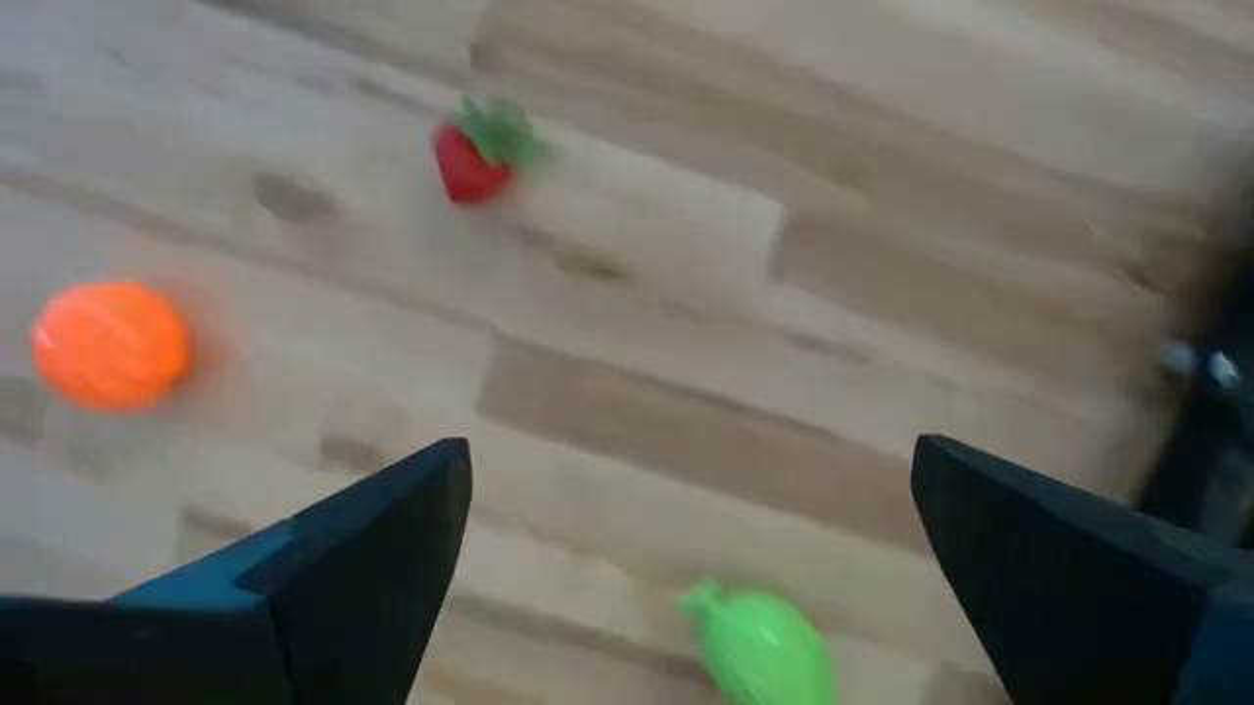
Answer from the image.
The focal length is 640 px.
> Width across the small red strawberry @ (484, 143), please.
4.1 cm
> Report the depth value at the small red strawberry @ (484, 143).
25.6 cm
